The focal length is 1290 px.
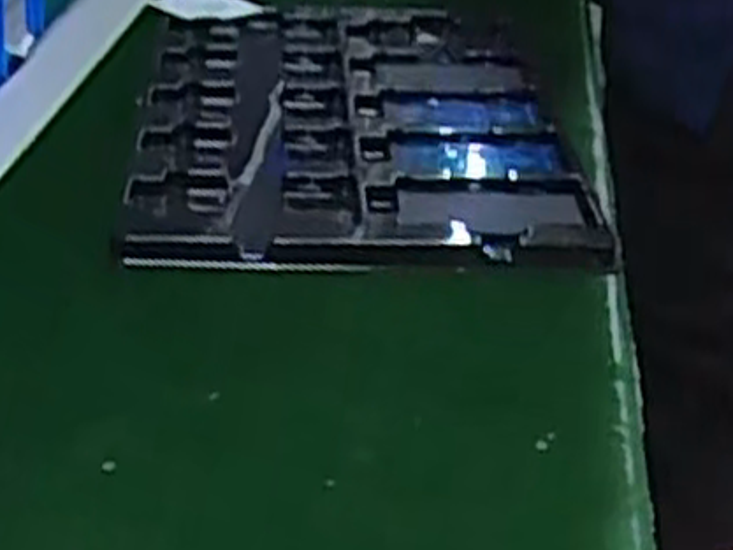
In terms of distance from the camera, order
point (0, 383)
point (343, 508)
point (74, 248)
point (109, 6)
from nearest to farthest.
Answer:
1. point (343, 508)
2. point (0, 383)
3. point (74, 248)
4. point (109, 6)

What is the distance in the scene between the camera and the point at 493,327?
1.764 feet

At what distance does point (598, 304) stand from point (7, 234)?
0.845ft

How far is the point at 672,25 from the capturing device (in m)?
0.775

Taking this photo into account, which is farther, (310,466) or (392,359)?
(392,359)

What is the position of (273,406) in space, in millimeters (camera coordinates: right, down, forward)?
(-35, 49, 479)

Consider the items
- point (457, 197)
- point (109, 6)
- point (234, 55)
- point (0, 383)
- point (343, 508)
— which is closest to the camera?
point (343, 508)

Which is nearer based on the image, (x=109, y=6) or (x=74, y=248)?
(x=74, y=248)

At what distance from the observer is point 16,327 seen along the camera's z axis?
51.1 centimetres

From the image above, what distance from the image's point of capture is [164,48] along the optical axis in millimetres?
763

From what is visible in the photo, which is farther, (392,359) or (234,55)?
(234,55)

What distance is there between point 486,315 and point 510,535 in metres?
0.142

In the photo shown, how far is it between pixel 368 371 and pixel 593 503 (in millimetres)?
113

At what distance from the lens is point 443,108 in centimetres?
71.8

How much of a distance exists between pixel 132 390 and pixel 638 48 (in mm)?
440

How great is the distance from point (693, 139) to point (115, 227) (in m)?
0.385

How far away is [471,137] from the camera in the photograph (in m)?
0.688

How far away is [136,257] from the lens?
1.851 ft

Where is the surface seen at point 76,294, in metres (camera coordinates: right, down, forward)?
(-0.121, 0.008, 0.538)

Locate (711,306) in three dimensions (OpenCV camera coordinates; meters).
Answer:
(0.225, 0.021, 0.843)

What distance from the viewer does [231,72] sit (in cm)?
73.6

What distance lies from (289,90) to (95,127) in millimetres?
122

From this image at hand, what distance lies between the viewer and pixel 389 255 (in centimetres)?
57.0
